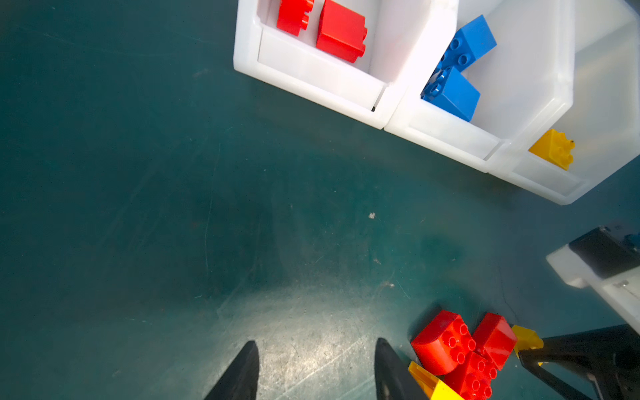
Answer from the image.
Query: How far is the blue lego @ [450, 92] laterally from where the fingertips are, in meters?
Result: right 0.116
Query: Where's the red lego @ [341, 29] relative to the claw, left or right?
Result: right
Query: How far does the arm still need to advance before the fingertips are even with the blue lego @ [450, 92], in meters? Just the number.
Result: 0.155
Query: Along the approach direction, how far is the red lego @ [341, 29] past the fingertips, in meters? Just the number.
Result: 0.171
Query: My camera shows the red lego @ [341, 29]; should I move up or down in this frame to point straight at it?
Result: up
